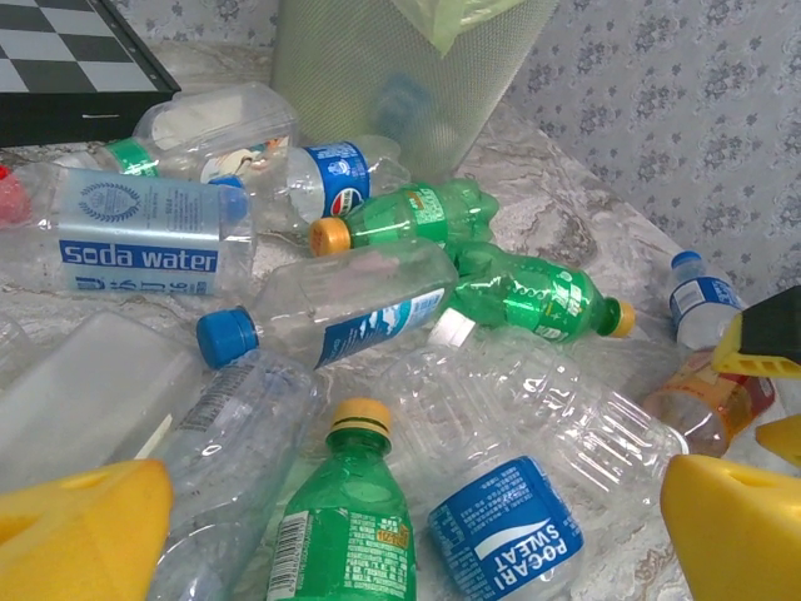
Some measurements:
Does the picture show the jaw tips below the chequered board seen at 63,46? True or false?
True.

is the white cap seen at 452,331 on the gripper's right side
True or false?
true

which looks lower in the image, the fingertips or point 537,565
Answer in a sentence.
In the image, point 537,565 appears lower than the fingertips.

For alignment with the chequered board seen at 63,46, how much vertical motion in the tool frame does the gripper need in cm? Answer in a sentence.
From the hand camera's perspective, the chequered board seen at 63,46 is offset from the gripper centerline by 8.7 centimetres up.

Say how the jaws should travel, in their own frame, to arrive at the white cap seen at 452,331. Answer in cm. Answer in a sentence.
Measured from the fingertips in the gripper's frame, the white cap seen at 452,331 lies 2.5 centimetres right, 7.7 centimetres down and 20.0 centimetres forward.

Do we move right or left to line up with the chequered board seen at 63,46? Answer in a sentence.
To reach the chequered board seen at 63,46, the hand has to go left.

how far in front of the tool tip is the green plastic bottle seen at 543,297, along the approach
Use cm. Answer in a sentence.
Only counting the approach direction, the green plastic bottle seen at 543,297 is forward of the fingertip plane by 24.9 centimetres.

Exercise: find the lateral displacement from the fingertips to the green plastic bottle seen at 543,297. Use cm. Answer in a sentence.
Lining my fingers up with the green plastic bottle seen at 543,297 takes a sideways move of 9.3 centimetres right.

